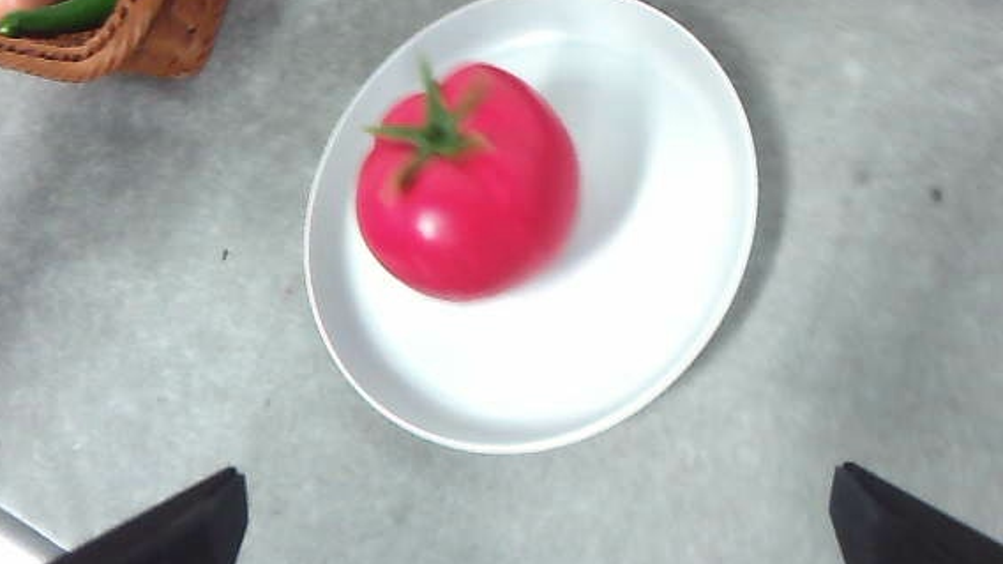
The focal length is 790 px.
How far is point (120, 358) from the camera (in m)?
0.39
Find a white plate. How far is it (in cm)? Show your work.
Position in the image: (530, 368)
Edges: (397, 421), (666, 16)
Size in pixels = √((666 − 397)² + (421 − 16)²) = 486 px
Physical size ≈ 18.5 cm
Depth = focal length × physical size / size in pixels = 790 × 18.5 / 486 = 30.1 cm
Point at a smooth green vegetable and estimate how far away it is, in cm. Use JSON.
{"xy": [83, 11], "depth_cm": 38.1}
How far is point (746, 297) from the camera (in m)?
0.28
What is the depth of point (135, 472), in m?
0.36
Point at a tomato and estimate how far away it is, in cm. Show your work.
Position in the image: (467, 191)
Edges: (392, 273), (542, 99)
Size in pixels = √((542 − 392)² + (273 − 99)²) = 230 px
Physical size ≈ 7.8 cm
Depth = focal length × physical size / size in pixels = 790 × 7.8 / 230 = 26.8 cm
